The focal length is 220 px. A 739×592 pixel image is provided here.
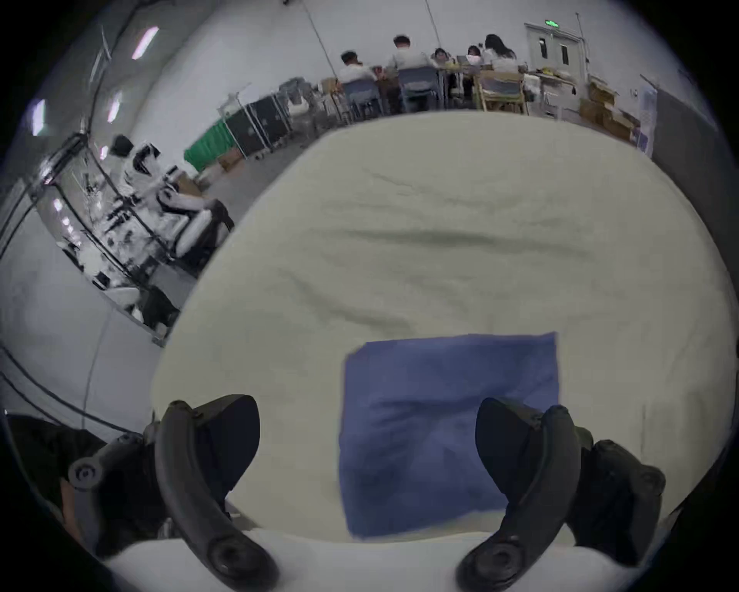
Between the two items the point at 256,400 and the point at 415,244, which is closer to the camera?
the point at 256,400

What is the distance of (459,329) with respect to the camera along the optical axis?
9.39 inches

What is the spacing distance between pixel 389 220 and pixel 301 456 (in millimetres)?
386

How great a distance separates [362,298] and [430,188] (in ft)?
0.93

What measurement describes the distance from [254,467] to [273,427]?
0.227ft

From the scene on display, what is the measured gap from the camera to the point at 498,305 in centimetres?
23.8

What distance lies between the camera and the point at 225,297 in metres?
0.41

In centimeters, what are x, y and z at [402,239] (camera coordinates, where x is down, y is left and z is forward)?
(-9.2, -5.3, 34.2)

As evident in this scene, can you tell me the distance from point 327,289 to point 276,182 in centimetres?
66.9

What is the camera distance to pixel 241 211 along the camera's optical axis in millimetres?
2152

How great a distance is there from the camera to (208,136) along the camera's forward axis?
15.762ft

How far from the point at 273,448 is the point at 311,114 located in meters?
3.62

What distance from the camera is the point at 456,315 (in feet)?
0.81

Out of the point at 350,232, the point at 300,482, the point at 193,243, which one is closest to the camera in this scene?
the point at 300,482

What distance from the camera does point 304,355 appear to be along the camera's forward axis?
0.925 feet

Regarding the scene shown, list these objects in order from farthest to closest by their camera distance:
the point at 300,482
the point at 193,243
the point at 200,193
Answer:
the point at 200,193
the point at 193,243
the point at 300,482

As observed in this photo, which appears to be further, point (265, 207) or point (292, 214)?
point (265, 207)

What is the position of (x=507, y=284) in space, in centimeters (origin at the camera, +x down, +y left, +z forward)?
(-1.6, -17.9, 24.8)

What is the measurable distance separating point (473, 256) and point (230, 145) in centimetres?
862.0

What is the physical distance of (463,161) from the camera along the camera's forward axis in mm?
446

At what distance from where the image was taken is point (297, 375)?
0.27 metres

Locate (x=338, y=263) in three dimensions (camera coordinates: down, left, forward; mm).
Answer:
(-55, 51, 355)

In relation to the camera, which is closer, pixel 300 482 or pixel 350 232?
pixel 300 482
